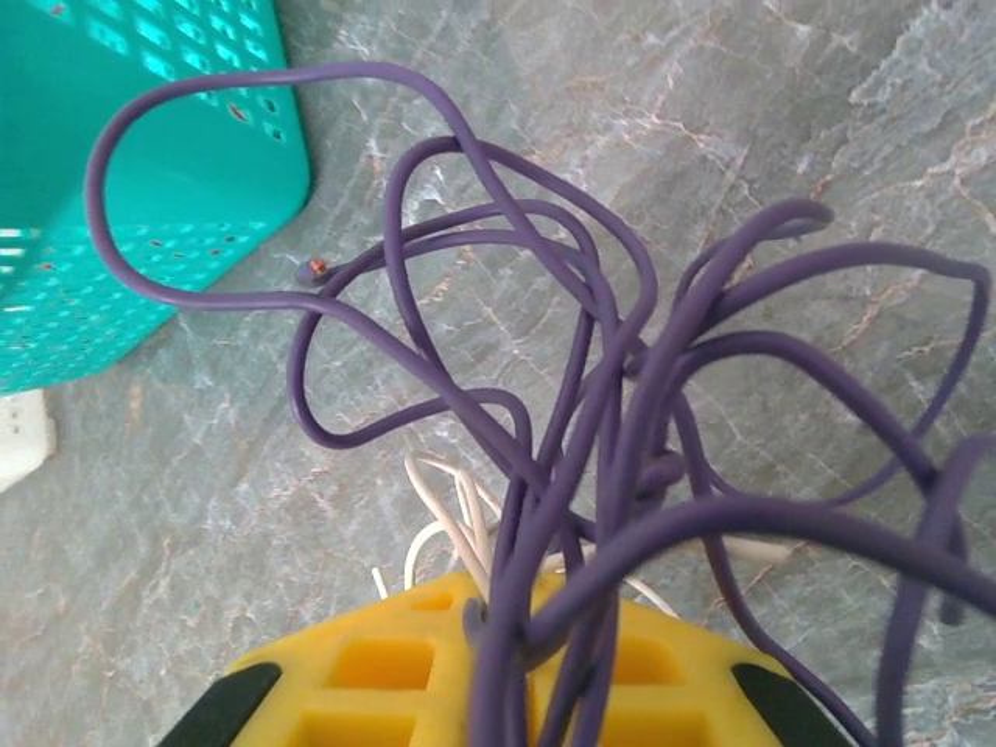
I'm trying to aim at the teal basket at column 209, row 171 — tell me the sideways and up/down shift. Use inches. 3.4 to the left; 1.9 up
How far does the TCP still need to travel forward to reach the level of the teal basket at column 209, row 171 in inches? 4.4
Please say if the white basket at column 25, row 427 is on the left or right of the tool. left
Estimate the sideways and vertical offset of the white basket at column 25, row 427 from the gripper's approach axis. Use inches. 10.8 to the left; 4.2 down
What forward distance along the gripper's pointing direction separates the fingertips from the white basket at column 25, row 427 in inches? 8.9
